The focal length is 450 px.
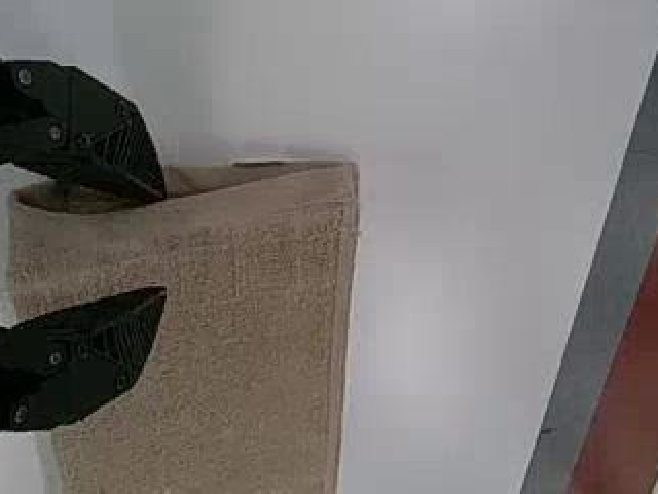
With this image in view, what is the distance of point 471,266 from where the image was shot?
0.318 meters

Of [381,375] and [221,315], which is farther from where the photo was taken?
[381,375]

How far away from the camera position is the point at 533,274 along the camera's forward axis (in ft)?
1.128

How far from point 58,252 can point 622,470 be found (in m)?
3.095

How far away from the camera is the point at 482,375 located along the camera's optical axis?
14.39 inches

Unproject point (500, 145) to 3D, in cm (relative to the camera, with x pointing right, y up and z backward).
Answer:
(11.1, 6.6, -29.0)

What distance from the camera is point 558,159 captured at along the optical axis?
311 mm

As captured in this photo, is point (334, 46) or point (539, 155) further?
point (539, 155)

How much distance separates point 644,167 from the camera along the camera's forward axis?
1.590 metres

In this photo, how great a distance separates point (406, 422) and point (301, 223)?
19.9 centimetres

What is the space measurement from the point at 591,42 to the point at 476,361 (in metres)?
0.239

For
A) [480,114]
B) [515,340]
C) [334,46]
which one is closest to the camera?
[334,46]

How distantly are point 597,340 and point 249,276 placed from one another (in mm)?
2041

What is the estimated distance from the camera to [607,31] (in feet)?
0.942

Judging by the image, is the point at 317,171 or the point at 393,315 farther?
the point at 393,315

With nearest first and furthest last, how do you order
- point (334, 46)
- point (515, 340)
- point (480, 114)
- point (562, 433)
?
point (334, 46)
point (480, 114)
point (515, 340)
point (562, 433)

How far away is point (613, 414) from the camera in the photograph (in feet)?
7.178

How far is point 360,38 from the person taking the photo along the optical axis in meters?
0.234

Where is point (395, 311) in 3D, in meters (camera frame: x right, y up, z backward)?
(0.046, -0.045, -0.308)

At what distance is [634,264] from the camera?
70.33 inches

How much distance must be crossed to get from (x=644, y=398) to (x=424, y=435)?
2.477 m

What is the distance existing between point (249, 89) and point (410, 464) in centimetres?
32.1

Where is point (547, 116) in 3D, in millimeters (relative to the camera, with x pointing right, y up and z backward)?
(144, 86, -295)
